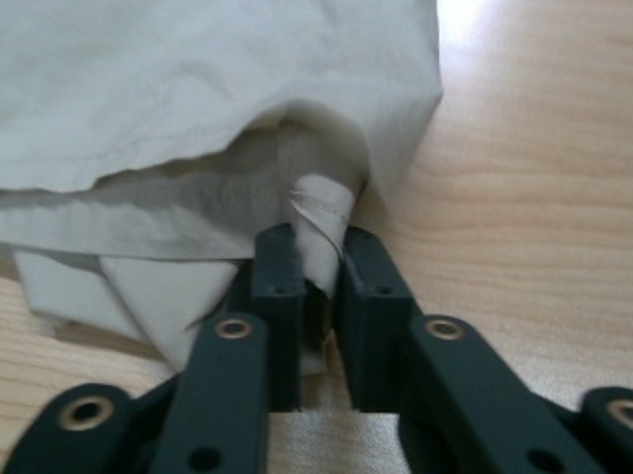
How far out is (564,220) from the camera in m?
0.143

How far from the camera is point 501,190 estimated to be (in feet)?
0.491

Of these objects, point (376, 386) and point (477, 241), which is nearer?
point (376, 386)

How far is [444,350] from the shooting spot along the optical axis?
6.6 centimetres

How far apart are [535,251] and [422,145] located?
0.174ft

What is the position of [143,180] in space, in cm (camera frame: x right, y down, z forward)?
(-4.4, -1.4, 10.6)

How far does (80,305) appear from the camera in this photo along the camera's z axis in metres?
0.092

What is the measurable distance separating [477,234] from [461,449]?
0.311ft

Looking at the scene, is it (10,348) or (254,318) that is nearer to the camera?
(254,318)

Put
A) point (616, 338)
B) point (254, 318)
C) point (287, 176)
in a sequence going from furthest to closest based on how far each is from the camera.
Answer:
point (616, 338) → point (287, 176) → point (254, 318)

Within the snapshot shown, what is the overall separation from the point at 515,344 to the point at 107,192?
113 millimetres

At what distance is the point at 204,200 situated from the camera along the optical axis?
3.97 inches

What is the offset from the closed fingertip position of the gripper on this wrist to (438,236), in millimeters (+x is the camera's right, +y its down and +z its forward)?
(39, -7, 24)

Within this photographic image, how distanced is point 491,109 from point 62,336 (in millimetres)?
167

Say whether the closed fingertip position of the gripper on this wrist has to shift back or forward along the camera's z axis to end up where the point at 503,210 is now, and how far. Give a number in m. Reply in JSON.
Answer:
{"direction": "forward", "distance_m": 0.032}

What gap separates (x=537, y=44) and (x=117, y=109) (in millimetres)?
184

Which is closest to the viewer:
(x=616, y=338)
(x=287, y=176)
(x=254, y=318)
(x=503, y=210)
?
(x=254, y=318)

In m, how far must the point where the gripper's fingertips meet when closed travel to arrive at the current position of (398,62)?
0.057

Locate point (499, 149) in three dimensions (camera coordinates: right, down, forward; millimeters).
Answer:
(65, -32, 162)

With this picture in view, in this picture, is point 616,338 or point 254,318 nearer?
point 254,318

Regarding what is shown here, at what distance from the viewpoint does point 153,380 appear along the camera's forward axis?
0.287ft

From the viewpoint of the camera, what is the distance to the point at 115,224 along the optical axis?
10.1 centimetres

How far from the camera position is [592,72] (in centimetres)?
19.2

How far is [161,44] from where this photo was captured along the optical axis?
0.469 feet

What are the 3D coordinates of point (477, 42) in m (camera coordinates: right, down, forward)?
(0.073, -0.089, 0.204)

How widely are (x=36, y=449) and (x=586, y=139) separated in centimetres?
18.8

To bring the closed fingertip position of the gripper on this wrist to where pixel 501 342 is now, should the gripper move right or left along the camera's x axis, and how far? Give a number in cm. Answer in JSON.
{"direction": "right", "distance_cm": 5.0}
